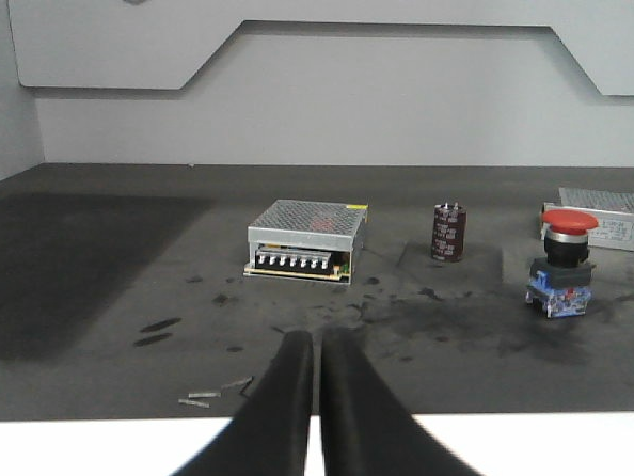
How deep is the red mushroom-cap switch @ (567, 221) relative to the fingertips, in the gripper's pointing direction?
26.2 cm

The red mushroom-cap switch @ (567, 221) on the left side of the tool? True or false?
False

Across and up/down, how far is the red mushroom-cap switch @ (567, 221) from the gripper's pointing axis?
Right: 18.7 cm and down: 6.4 cm

